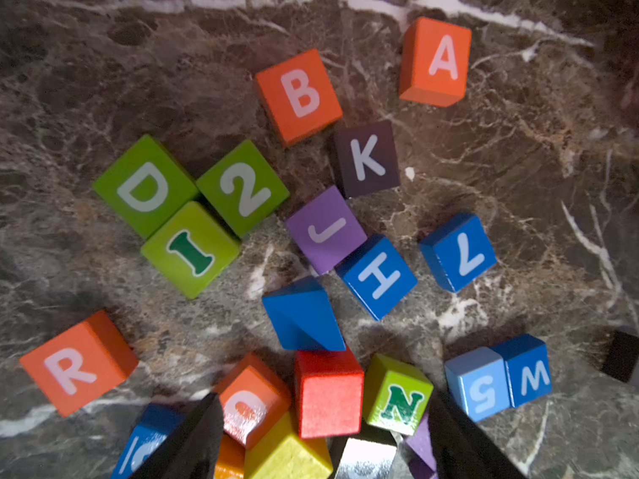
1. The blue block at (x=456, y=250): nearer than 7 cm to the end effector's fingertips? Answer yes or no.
no
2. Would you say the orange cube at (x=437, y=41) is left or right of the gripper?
right
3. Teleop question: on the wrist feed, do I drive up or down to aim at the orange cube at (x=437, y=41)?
up
